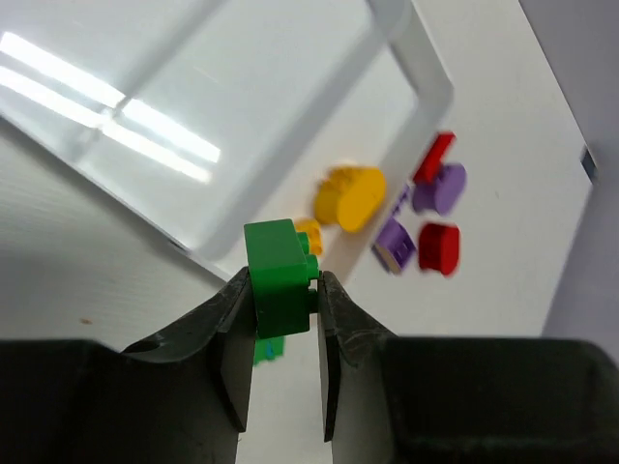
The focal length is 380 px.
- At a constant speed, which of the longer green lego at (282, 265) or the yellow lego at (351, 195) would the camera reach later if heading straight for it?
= the yellow lego
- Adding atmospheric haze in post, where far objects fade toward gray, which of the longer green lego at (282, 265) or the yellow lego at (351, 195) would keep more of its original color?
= the longer green lego
